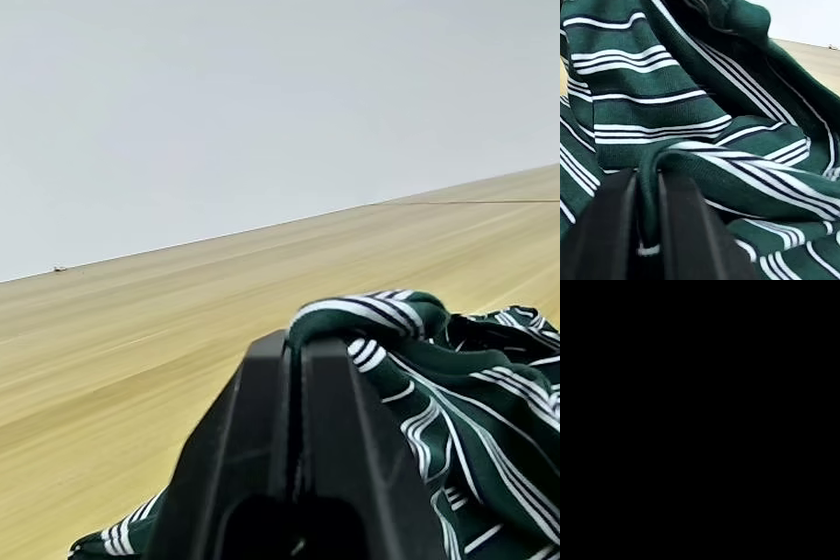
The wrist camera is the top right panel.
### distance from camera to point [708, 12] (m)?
0.130

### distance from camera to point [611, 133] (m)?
0.117

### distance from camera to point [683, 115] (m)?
0.120

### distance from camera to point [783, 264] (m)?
0.113

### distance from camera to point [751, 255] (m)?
0.106

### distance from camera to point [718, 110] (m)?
0.126

